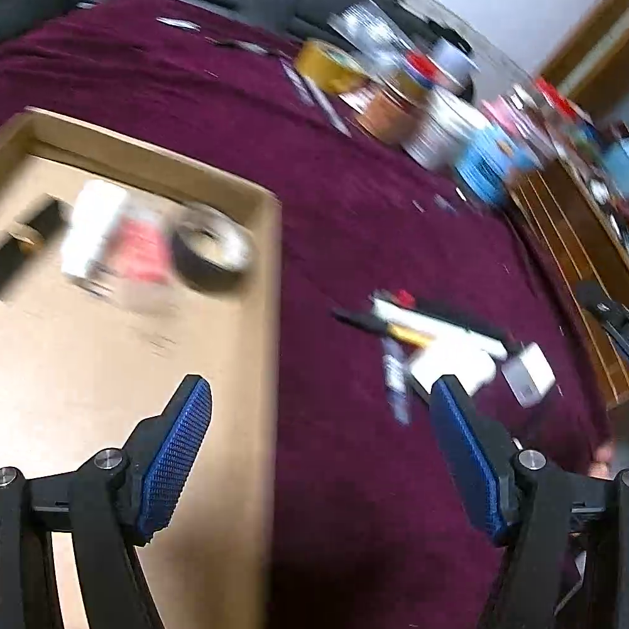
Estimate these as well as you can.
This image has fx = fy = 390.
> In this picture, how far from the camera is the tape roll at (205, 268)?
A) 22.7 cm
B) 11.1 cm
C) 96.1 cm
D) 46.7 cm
A)
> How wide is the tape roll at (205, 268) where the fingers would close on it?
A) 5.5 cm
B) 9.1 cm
A)
